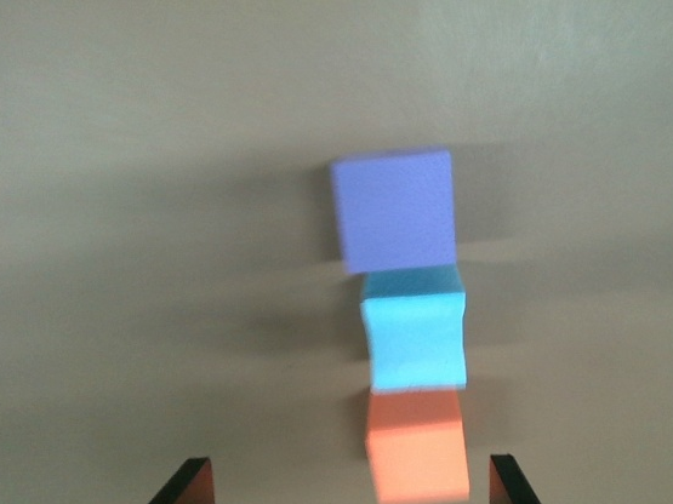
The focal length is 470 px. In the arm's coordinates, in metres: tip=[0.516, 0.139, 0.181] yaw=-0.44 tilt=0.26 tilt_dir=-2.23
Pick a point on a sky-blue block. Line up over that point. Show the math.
Sky-blue block: pixel (412, 308)
Spot straight below the gripper: (373, 320)
Offset right in the image ≈ 0.023 m
Offset up in the image ≈ 0.008 m
Image right, in the arm's axes = (cos(yaw), sin(yaw)) = (cos(-0.44), sin(-0.44)) = (0.905, -0.426)
Image up, in the arm's axes = (-sin(yaw), cos(yaw)) = (0.426, 0.905)
Move = offset right × image right + offset up × image up = 0.023 × (0.905, -0.426) + 0.008 × (0.426, 0.905) = (0.024, -0.003) m
Goal = tip + move = (0.516, 0.139) + (0.024, -0.003) = (0.540, 0.136) m
Length of the move = √(0.024² + (-0.003)²) = 0.024 m
Lined up before moving (within 0.02 m)? 0.024 ≥ 0.02, so no
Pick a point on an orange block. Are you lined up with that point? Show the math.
Orange block: pixel (416, 447)
Spot straight below the gripper: (373, 320)
Offset right in the image ≈ 0.026 m
Offset up in the image ≈ -0.091 m
Image right, in the arm's axes = (cos(yaw), sin(yaw)) = (cos(-0.44), sin(-0.44)) = (0.905, -0.426)
Image up, in the arm's axes = (-sin(yaw), cos(yaw)) = (0.426, 0.905)
Move = offset right × image right + offset up × image up = 0.026 × (0.905, -0.426) + (-0.091) × (0.426, 0.905) = (-0.015, -0.093) m
Goal = tip + move = (0.516, 0.139) + (-0.015, -0.093) = (0.501, 0.046) m
Length of the move = √((-0.015)² + (-0.093)²) = 0.094 m
Lined up (within 0.02 m)? 0.094 ≥ 0.02, so no
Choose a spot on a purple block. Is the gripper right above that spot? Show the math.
Purple block: pixel (392, 194)
Spot straight below the gripper: (373, 320)
Offset right in the image ≈ 0.011 m
Offset up in the image ≈ 0.075 m
Image right, in the arm's axes = (cos(yaw), sin(yaw)) = (cos(-0.44), sin(-0.44)) = (0.905, -0.426)
Image up, in the arm's axes = (-sin(yaw), cos(yaw)) = (0.426, 0.905)
Move = offset right × image right + offset up × image up = 0.011 × (0.905, -0.426) + 0.075 × (0.426, 0.905) = (0.042, 0.063) m
Goal = tip + move = (0.516, 0.139) + (0.042, 0.063) = (0.558, 0.202) m
Length of the move = √(0.042² + 0.063²) = 0.076 m
Lined up (within 0.02 m)? 0.076 ≥ 0.02, so no
